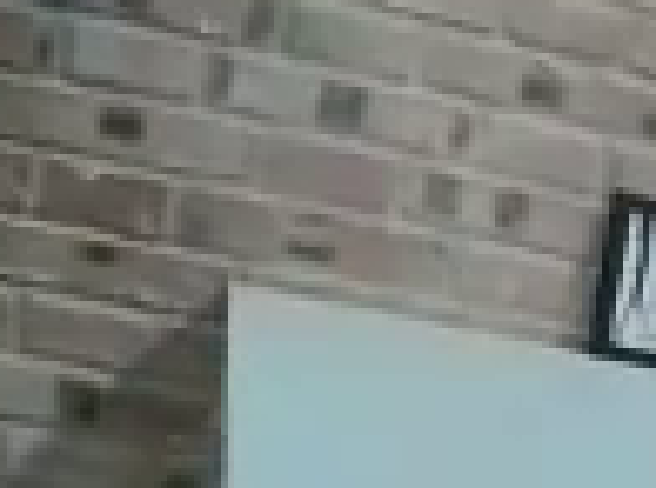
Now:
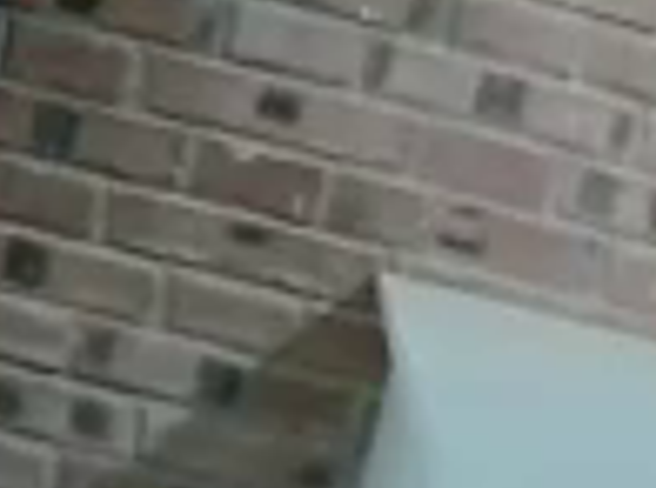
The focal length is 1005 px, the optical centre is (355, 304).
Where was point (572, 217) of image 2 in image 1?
[417, 219]
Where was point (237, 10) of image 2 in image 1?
[75, 30]
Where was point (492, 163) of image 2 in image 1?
[335, 170]
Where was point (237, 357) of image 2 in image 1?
[93, 375]
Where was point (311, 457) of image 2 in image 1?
[173, 471]
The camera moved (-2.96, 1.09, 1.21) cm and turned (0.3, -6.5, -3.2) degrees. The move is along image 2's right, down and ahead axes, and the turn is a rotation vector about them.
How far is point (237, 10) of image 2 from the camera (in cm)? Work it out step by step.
Match in image 1: (75, 30)
Lens distortion: too large to triangulate
Depth: about 81.7 cm
